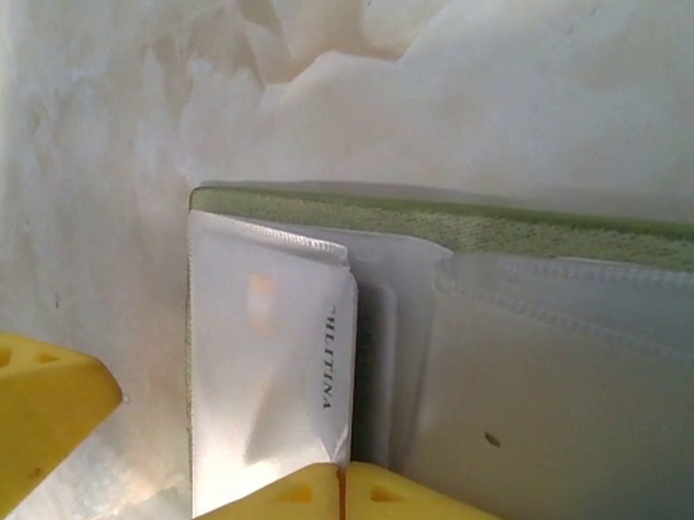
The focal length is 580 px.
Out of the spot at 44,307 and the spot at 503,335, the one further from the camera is the spot at 44,307.
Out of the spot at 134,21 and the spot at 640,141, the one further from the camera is the spot at 134,21.
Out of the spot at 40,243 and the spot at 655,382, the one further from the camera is the spot at 40,243.
